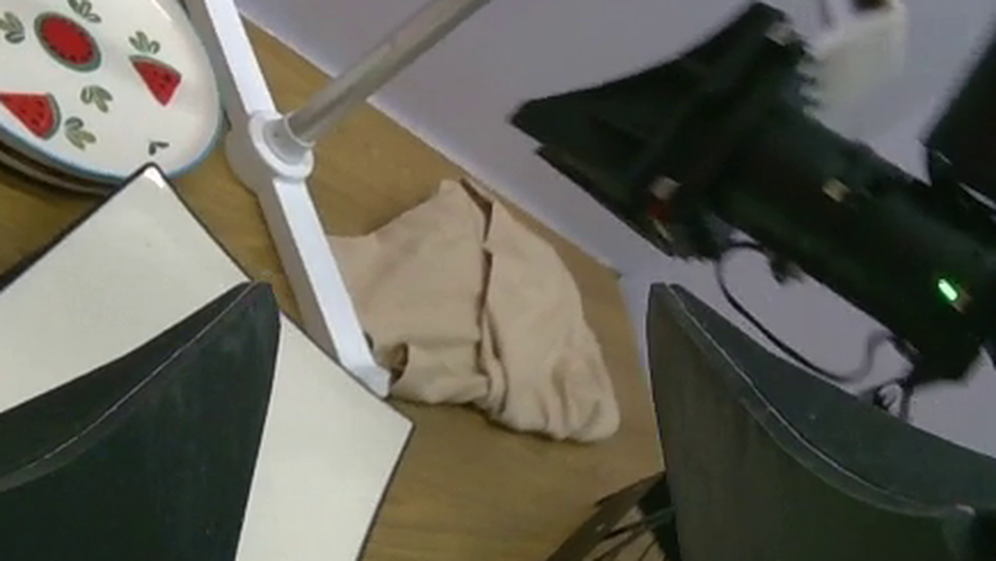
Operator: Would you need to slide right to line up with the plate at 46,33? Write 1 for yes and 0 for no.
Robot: 0
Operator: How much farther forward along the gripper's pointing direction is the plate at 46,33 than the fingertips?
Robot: 31.4 centimeters ahead.
